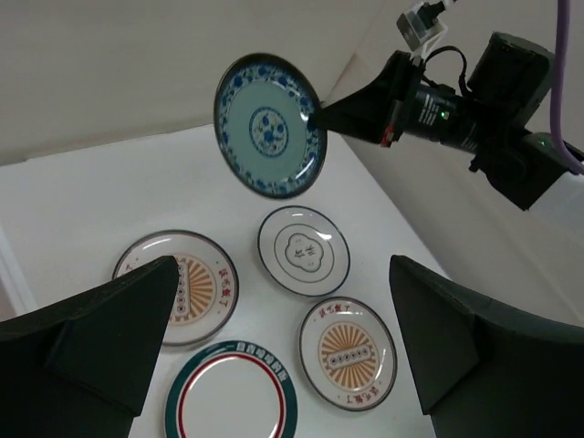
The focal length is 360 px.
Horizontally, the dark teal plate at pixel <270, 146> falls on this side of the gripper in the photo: left
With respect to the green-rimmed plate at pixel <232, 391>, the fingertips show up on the right side of the frame.
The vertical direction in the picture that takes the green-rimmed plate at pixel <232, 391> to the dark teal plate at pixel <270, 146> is up.
